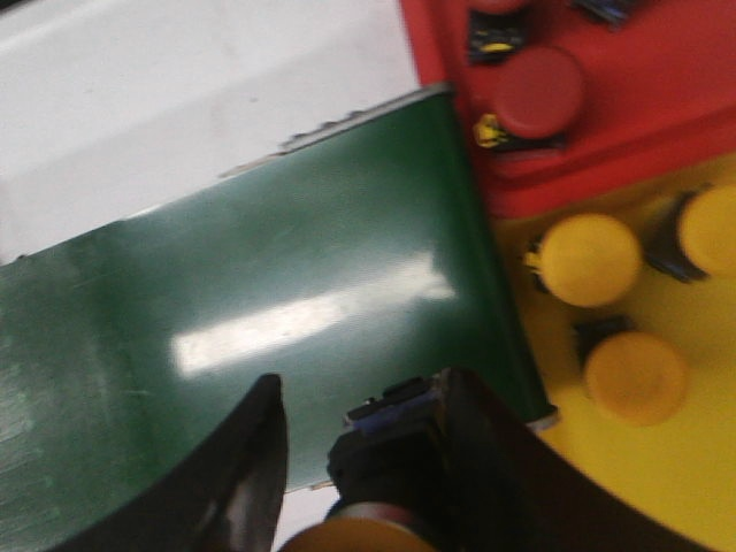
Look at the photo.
**If your eyes travel up the frame, which of the yellow button at (635, 370) or the red button at (537, 94) is the final one they meet?
a) the yellow button
b) the red button**
b) the red button

**Right or left: which direction should I push the yellow button at (635, 370) to widen its gap from the photo's centre line?
a) right
b) left**
a) right

**Working up from the photo's lower edge, would the red button at (537, 94) be met later than the yellow button at (635, 370)?
a) yes
b) no**
a) yes

**Relative to the red button at (537, 94), is steering to the right a move toward or away from it?
a) away from
b) toward**
b) toward

